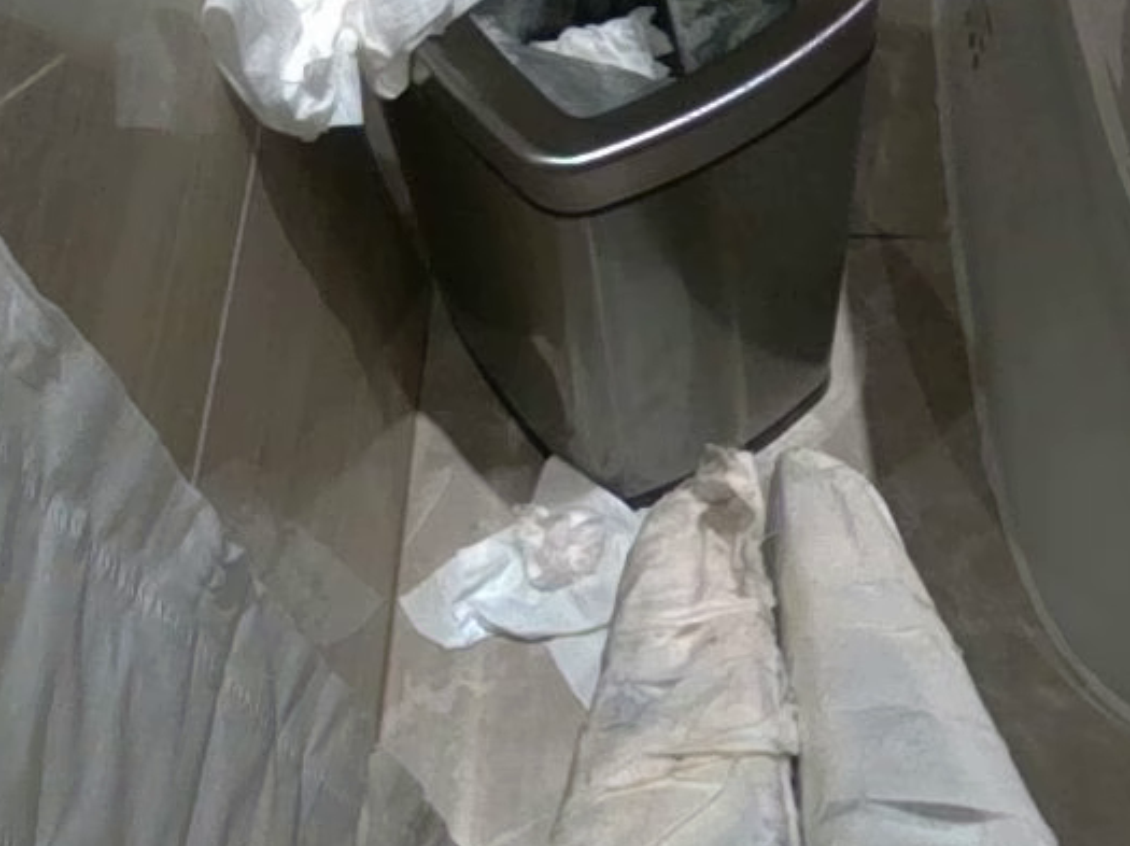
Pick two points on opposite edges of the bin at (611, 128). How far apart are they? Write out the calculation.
Actual size ≈ 19.9 cm
Endpoints: (397, 169), (862, 81)
Apparent size = √((862 - 397)² + (169 - 81)²) = 473 px
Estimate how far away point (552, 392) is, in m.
0.681
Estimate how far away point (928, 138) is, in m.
0.849
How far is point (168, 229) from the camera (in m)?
0.467
